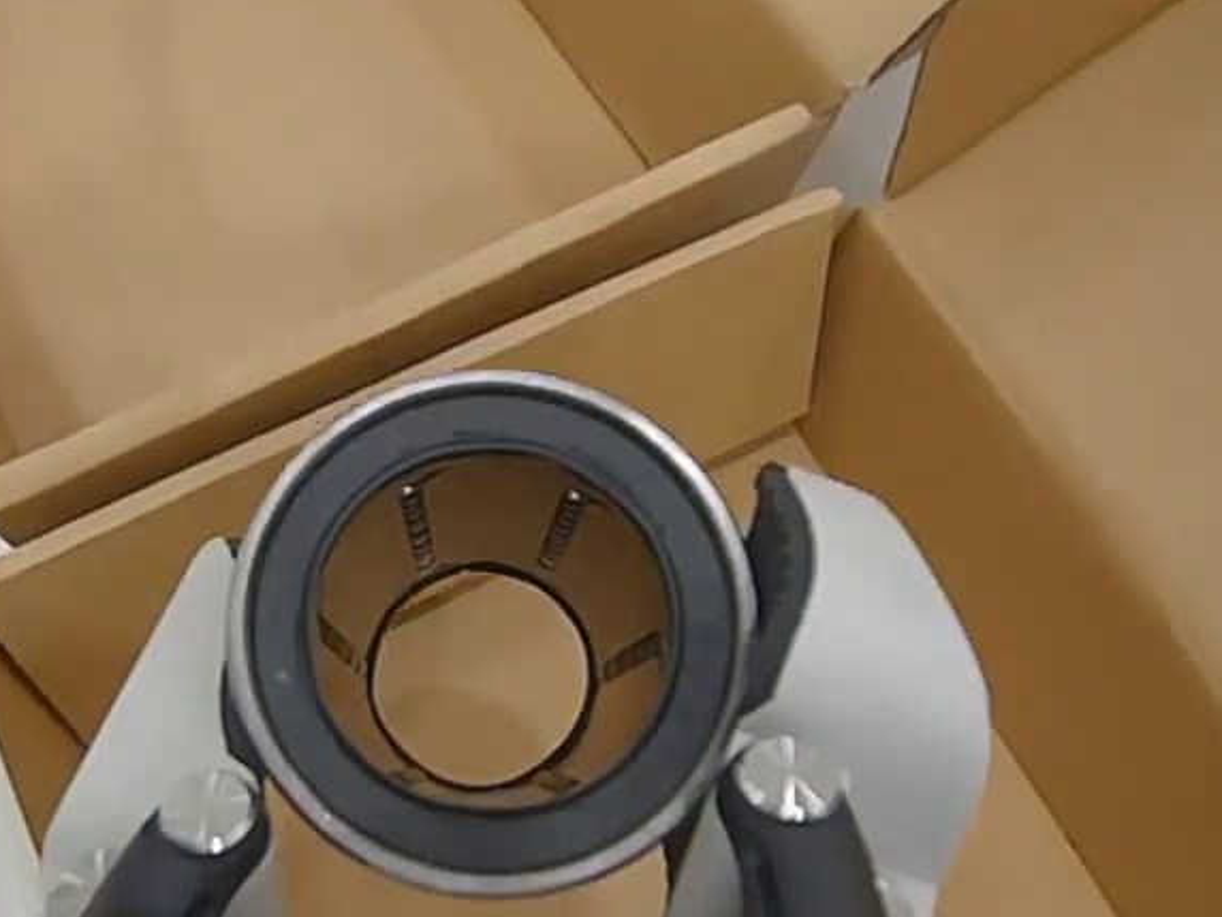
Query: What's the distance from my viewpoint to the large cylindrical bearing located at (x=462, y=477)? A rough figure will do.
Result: approximately 4 inches
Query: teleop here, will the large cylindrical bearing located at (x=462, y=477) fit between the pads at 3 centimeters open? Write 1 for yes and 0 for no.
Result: 0
